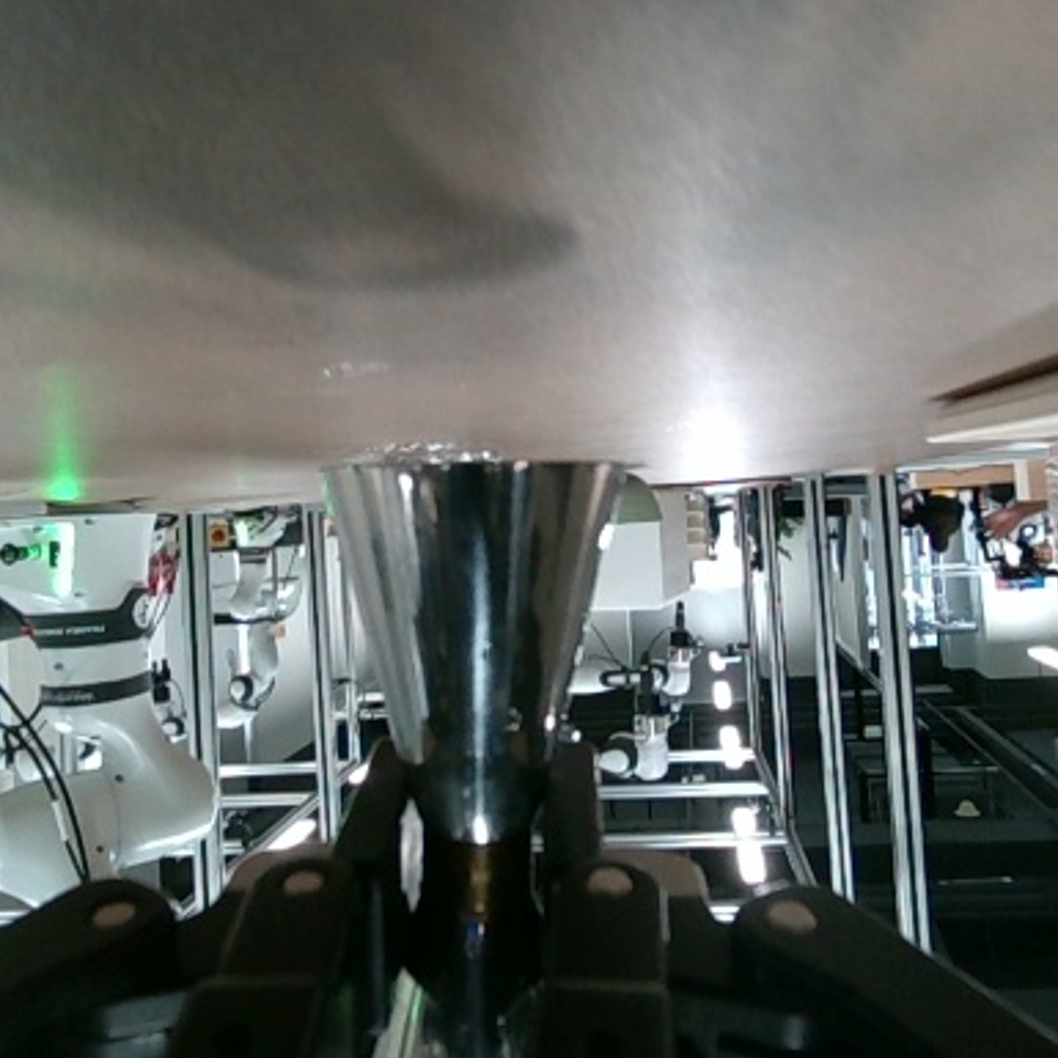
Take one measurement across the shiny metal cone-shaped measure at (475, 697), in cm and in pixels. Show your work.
Actual span ~ 4.8 cm
Edge pixels: (475, 460), (475, 842)
Span in pixels = 842 - 460 = 382 px
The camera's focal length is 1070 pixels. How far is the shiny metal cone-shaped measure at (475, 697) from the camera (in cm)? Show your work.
Distance from the camera = focal length * actual span / span in pixels = 1070 * 4.8 / 382 = 13.4 cm
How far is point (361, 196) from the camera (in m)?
0.105
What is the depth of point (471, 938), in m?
0.130
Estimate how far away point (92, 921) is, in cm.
10.8
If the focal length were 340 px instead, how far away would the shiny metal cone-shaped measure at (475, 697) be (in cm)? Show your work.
Distance from the camera = focal length * actual span / span in pixels = 340 * 4.8 / 382 = 4.3 cm
